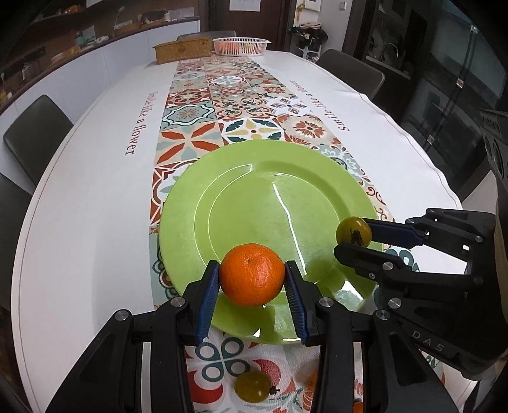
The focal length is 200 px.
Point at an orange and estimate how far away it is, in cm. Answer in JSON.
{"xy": [252, 274], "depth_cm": 10.2}
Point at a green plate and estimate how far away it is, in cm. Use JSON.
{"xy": [241, 197], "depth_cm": 20.5}
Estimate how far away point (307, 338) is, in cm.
6.4
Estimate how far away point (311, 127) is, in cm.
30.7
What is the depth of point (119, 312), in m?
0.062
